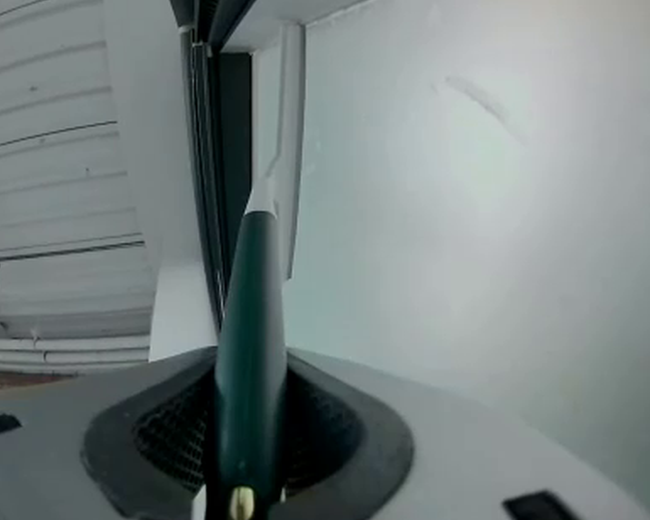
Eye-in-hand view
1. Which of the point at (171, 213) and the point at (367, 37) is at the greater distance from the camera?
point at (171, 213)
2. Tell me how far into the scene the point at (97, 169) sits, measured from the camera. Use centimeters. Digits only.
99.3
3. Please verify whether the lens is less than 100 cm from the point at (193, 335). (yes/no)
Yes
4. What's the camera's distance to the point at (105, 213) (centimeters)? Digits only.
115.9
